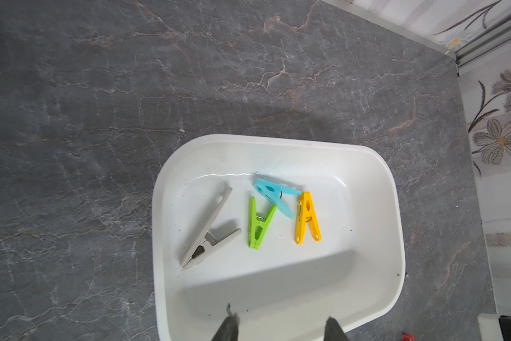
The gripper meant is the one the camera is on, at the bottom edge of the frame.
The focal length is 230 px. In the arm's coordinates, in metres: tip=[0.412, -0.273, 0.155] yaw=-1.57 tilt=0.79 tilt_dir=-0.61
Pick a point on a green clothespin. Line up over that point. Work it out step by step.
Green clothespin: at (258, 226)
Where the gripper would land: (205, 277)
Error right in the picture ≈ 0.050 m
Error up in the picture ≈ 0.044 m
Picture right, in the arm's axes = (cos(yaw), sin(yaw)) = (cos(-1.57), sin(-1.57)) = (0.001, -1.000)
Picture up, in the arm's axes = (-sin(yaw), cos(yaw)) = (1.000, 0.001)
Move = error right × picture right + error up × picture up = 0.050 × (0.001, -1.000) + 0.044 × (1.000, 0.001) = (0.044, -0.050) m
Goal = tip + move = (0.412, -0.273) + (0.044, -0.050) = (0.456, -0.323) m
Distance to move = √(0.044² + (-0.050)²) = 0.067 m
Lined up before the move (within 0.02 m)? 0.067 ≥ 0.02, so no
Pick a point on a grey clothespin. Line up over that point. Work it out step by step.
Grey clothespin: at (193, 257)
Where the gripper would land: (205, 277)
Error right in the picture ≈ -0.013 m
Error up in the picture ≈ 0.018 m
Picture right, in the arm's axes = (cos(yaw), sin(yaw)) = (cos(-1.57), sin(-1.57)) = (0.001, -1.000)
Picture up, in the arm's axes = (-sin(yaw), cos(yaw)) = (1.000, 0.001)
Move = error right × picture right + error up × picture up = -0.013 × (0.001, -1.000) + 0.018 × (1.000, 0.001) = (0.018, 0.013) m
Goal = tip + move = (0.412, -0.273) + (0.018, 0.013) = (0.430, -0.260) m
Distance to move = √(0.018² + 0.013²) = 0.022 m
Lined up before the move (within 0.02 m)? 0.022 ≥ 0.02, so no
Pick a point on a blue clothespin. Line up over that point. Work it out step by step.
Blue clothespin: at (272, 190)
Where the gripper would land: (205, 277)
Error right in the picture ≈ 0.062 m
Error up in the picture ≈ 0.079 m
Picture right, in the arm's axes = (cos(yaw), sin(yaw)) = (cos(-1.57), sin(-1.57)) = (0.001, -1.000)
Picture up, in the arm's axes = (-sin(yaw), cos(yaw)) = (1.000, 0.001)
Move = error right × picture right + error up × picture up = 0.062 × (0.001, -1.000) + 0.079 × (1.000, 0.001) = (0.079, -0.062) m
Goal = tip + move = (0.412, -0.273) + (0.079, -0.062) = (0.491, -0.335) m
Distance to move = √(0.079² + (-0.062)²) = 0.100 m
Lined up before the move (within 0.02 m)? 0.100 ≥ 0.02, so no
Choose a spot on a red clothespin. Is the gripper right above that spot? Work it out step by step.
Red clothespin: at (408, 339)
Where the gripper would land: (205, 277)
Error right in the picture ≈ 0.289 m
Error up in the picture ≈ -0.103 m
Picture right, in the arm's axes = (cos(yaw), sin(yaw)) = (cos(-1.57), sin(-1.57)) = (0.001, -1.000)
Picture up, in the arm's axes = (-sin(yaw), cos(yaw)) = (1.000, 0.001)
Move = error right × picture right + error up × picture up = 0.289 × (0.001, -1.000) + (-0.103) × (1.000, 0.001) = (-0.103, -0.289) m
Goal = tip + move = (0.412, -0.273) + (-0.103, -0.289) = (0.309, -0.562) m
Distance to move = √((-0.103)² + (-0.289)²) = 0.307 m
Lined up (within 0.02 m)? 0.307 ≥ 0.02, so no
